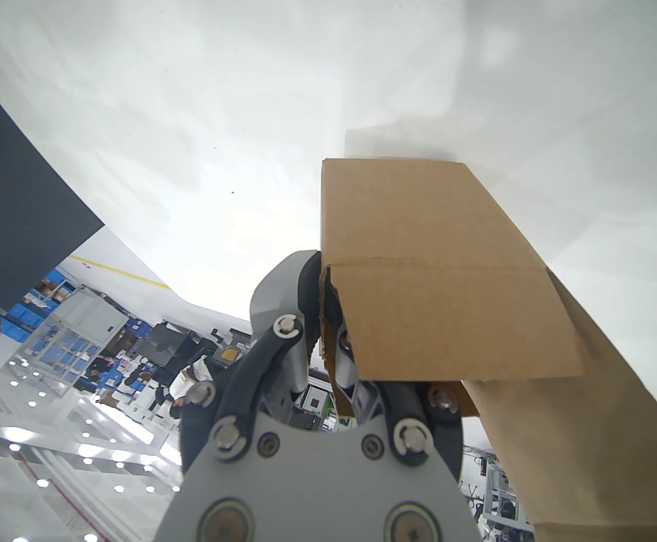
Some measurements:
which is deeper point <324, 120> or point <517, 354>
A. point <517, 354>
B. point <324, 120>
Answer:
B
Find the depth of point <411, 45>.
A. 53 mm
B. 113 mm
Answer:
B
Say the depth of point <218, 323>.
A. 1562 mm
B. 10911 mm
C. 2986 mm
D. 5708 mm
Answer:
C
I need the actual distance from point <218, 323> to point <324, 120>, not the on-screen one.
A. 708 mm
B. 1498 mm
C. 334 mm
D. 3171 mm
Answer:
D
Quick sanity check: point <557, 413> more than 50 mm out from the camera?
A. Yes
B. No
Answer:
A
